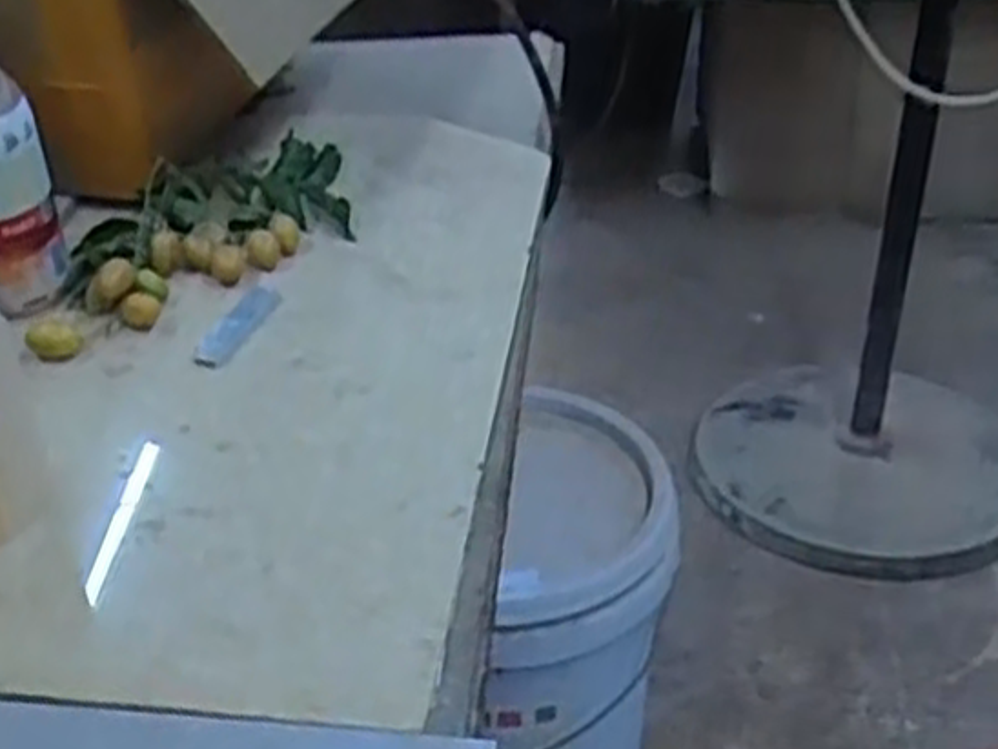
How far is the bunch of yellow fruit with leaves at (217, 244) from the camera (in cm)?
81.5
